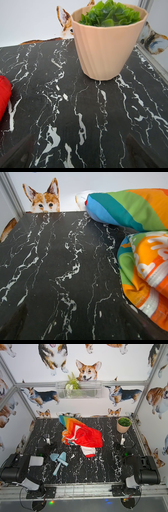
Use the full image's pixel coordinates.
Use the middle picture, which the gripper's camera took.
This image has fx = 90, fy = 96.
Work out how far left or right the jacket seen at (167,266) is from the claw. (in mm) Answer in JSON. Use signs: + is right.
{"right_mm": 132}
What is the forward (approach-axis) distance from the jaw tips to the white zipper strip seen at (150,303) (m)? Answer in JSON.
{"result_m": 0.035}
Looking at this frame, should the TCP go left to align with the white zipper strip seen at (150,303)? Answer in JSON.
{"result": false}
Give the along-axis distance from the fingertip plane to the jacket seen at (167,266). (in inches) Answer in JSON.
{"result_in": 1.9}
